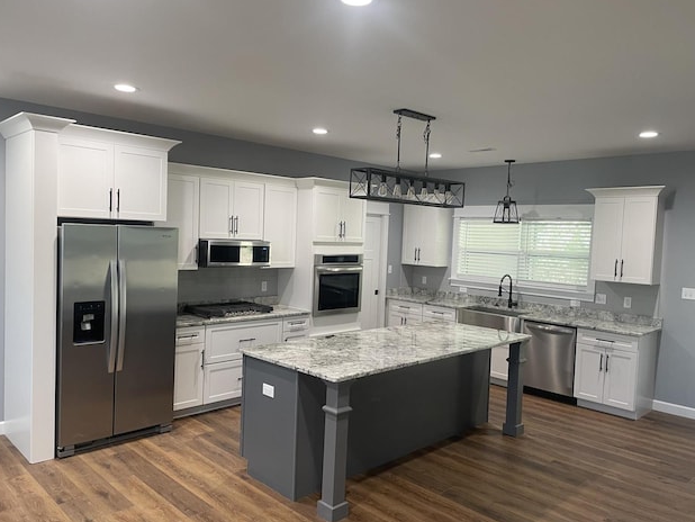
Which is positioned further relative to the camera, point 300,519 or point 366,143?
point 366,143

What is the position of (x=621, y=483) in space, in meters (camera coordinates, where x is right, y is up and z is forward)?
(2.01, -1.63, 3.80)

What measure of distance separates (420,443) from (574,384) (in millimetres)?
2280

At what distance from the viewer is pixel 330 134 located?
5001mm

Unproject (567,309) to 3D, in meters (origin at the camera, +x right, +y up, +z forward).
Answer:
(2.60, -0.58, 6.12)

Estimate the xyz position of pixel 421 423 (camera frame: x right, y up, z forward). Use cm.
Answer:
(60, -133, 422)

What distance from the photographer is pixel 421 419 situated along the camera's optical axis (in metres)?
4.22

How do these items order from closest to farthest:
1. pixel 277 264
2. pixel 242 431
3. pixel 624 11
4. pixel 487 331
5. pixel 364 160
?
pixel 624 11, pixel 242 431, pixel 487 331, pixel 277 264, pixel 364 160

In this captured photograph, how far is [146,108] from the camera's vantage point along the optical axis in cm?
415

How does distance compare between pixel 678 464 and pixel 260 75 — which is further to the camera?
pixel 678 464

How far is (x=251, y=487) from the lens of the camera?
3.50 m

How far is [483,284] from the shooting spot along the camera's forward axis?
6955 mm

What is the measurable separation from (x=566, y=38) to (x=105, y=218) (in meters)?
3.46

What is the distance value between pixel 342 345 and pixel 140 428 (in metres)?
1.86

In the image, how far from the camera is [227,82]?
3.33 metres

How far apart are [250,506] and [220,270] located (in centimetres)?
272

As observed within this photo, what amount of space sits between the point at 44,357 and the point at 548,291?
5.34 meters

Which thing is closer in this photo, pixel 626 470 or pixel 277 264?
pixel 626 470

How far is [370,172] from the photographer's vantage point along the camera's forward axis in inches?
136

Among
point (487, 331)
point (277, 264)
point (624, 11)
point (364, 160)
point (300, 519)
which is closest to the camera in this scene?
point (624, 11)

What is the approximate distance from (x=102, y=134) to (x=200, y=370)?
222cm

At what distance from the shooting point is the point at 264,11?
2235mm

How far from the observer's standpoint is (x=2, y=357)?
4130 mm
